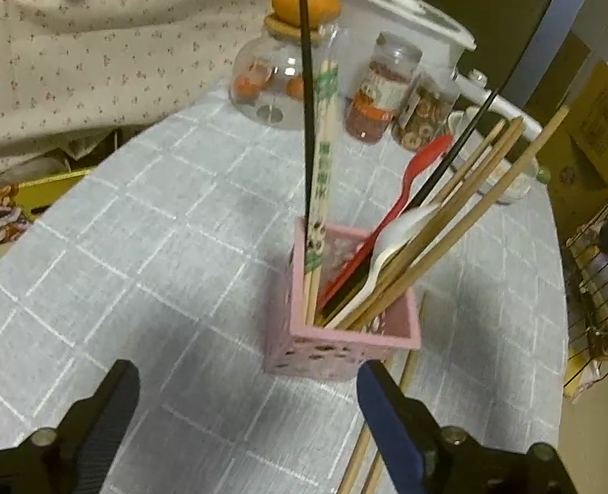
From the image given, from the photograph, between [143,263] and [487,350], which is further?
[487,350]

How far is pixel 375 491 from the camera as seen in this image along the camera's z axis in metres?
0.218

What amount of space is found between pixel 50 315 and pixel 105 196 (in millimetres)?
130

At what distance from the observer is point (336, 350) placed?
0.643ft

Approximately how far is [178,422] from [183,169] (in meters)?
0.244

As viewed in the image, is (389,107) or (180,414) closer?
(180,414)

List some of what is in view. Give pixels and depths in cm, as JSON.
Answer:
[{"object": "red spoon", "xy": [428, 154], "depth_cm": 19.6}, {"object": "black chopstick", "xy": [307, 104], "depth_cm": 17.3}, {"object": "orange", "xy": [323, 0], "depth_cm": 32.0}, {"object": "white rice cooker", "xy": [398, 32], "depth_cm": 38.8}, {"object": "grey checked tablecloth", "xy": [158, 258], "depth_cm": 27.6}, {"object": "white spoon", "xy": [404, 234], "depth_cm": 19.2}]

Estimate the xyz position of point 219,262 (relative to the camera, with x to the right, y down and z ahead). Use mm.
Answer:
(-71, 12, 291)

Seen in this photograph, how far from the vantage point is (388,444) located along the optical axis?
8.6 centimetres

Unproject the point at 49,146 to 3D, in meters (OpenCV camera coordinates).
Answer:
(-0.413, -0.180, 0.452)

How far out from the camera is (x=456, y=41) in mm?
392

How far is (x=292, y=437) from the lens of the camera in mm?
227

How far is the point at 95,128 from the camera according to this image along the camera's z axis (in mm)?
476

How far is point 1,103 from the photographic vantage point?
348 mm

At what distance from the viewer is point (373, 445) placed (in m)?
0.240

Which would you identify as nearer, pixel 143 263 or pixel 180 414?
pixel 180 414

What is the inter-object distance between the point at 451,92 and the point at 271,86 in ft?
0.791

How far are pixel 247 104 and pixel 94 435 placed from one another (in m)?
0.421
